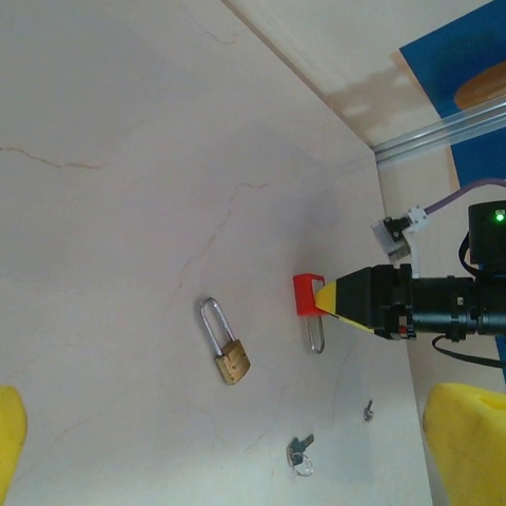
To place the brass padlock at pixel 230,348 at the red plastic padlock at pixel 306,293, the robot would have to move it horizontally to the right in the image.
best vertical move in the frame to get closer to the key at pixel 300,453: down
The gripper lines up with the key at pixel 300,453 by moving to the right.
